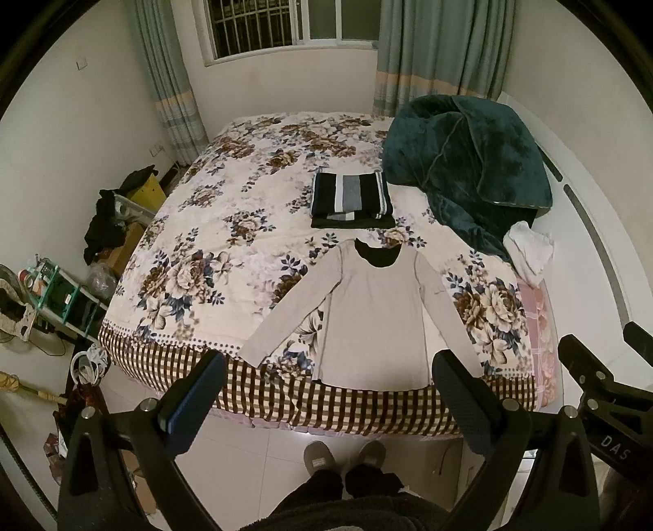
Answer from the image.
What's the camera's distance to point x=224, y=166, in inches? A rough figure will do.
44in

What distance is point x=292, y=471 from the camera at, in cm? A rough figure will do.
97cm

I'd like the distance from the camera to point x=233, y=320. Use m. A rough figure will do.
0.72m

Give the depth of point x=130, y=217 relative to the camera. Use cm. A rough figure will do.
105cm

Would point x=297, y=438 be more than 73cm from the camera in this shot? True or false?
true

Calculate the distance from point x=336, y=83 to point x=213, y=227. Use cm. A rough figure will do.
128cm

